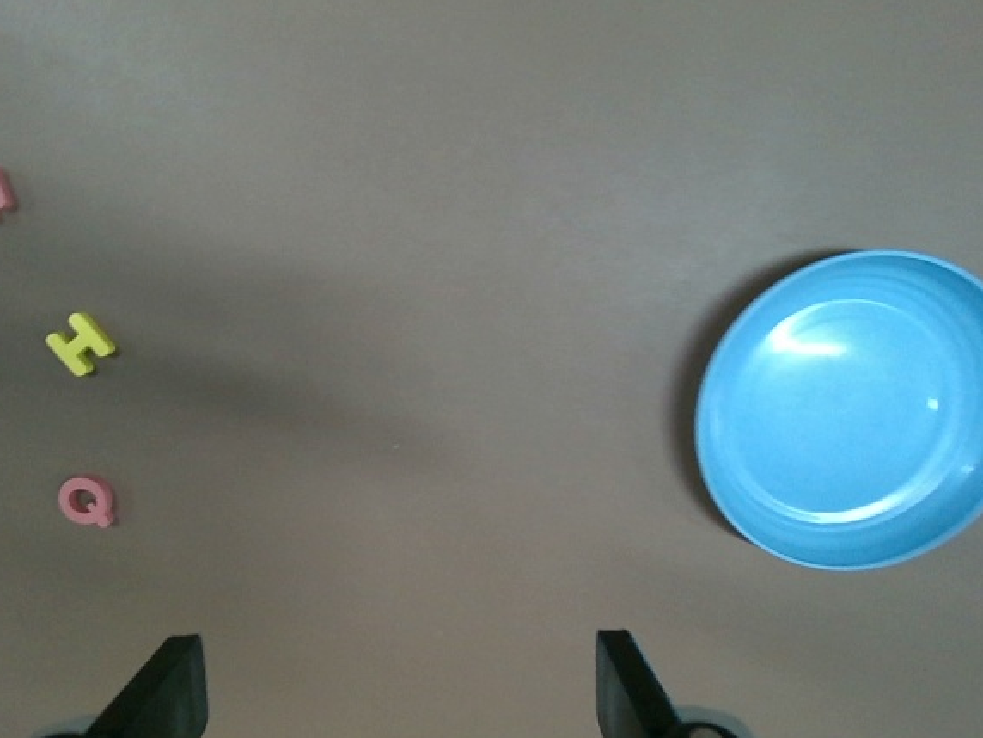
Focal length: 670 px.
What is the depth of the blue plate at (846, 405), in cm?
41.7
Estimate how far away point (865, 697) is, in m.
0.462
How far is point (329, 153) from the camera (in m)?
0.396
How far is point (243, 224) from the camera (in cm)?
40.5
